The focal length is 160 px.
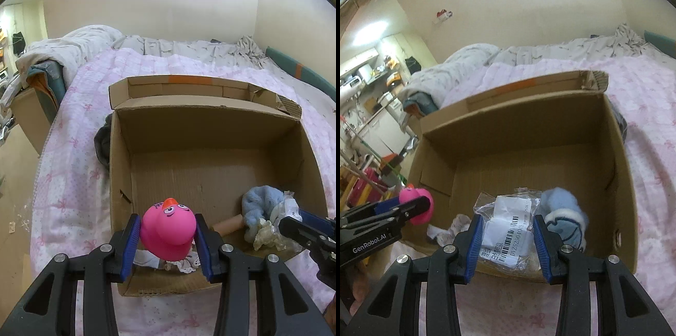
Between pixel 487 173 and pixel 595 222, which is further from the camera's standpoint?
pixel 487 173

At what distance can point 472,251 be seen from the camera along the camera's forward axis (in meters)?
0.079

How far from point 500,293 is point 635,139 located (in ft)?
1.121

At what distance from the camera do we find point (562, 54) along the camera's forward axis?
72.1cm

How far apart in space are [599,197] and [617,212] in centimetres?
5.9

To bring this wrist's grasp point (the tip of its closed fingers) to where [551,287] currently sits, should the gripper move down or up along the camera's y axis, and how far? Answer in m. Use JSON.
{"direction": "down", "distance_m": 0.093}

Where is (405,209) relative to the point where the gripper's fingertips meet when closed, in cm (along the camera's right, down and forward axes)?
(-11.1, -0.3, 1.4)

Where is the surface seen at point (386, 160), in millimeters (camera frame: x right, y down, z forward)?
(-1302, -105, 1334)

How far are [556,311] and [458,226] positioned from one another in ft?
0.630

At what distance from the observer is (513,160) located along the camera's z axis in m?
0.275

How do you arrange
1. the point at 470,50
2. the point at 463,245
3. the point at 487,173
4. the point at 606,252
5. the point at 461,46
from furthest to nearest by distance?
the point at 461,46 > the point at 470,50 > the point at 487,173 > the point at 606,252 > the point at 463,245

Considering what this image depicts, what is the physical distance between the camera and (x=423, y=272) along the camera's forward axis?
0.193ft

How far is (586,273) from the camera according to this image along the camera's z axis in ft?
0.173

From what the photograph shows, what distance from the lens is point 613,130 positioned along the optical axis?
0.130 metres

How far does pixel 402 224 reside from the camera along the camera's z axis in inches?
4.88

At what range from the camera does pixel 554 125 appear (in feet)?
0.682

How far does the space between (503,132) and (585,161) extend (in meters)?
0.131

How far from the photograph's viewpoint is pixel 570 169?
227 millimetres

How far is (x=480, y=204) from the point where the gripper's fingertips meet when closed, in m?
0.032

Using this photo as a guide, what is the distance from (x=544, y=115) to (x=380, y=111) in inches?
113.09

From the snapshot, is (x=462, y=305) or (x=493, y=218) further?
(x=462, y=305)

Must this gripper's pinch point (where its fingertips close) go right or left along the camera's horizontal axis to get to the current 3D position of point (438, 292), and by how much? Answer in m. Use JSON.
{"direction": "left", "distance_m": 0.030}

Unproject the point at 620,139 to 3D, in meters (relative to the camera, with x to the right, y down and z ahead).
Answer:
(0.102, -0.027, 0.118)

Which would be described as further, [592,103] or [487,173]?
[487,173]

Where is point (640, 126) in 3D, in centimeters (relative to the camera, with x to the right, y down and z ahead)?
(26.4, -9.0, 22.8)

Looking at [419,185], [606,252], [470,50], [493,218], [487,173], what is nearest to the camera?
[493,218]

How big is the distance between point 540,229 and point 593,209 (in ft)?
0.439
